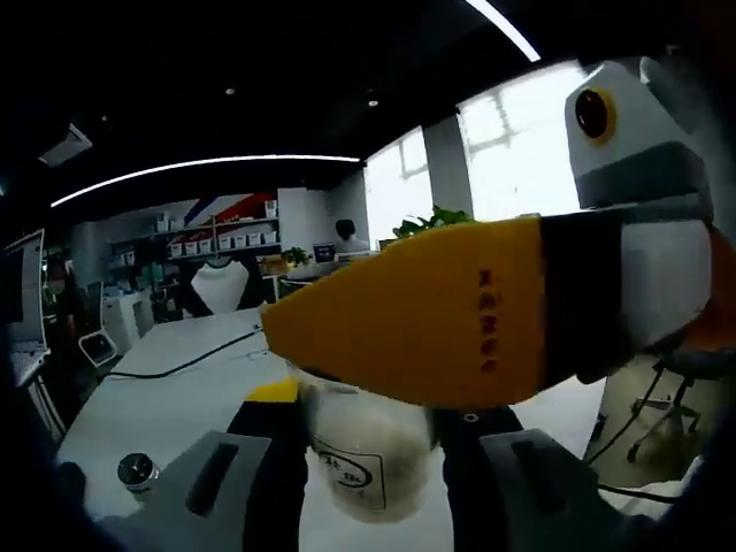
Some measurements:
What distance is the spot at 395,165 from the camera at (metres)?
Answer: 3.524
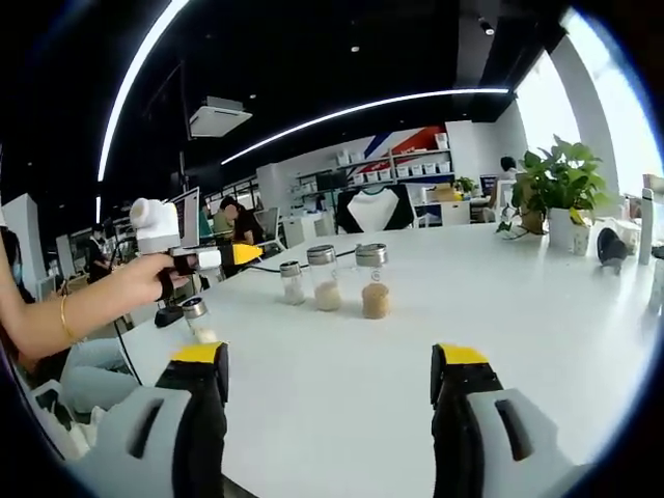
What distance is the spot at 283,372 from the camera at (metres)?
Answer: 0.257
